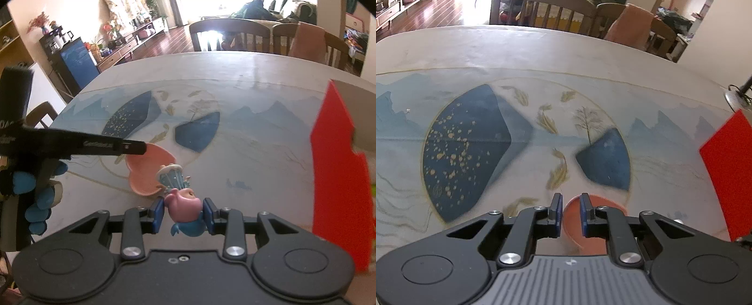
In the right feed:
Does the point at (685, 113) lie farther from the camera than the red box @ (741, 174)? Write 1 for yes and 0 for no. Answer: 1
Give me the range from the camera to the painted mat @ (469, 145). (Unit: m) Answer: 0.207 m.
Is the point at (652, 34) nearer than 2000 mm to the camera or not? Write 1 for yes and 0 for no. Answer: 1
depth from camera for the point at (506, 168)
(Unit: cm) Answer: 20.3 cm.
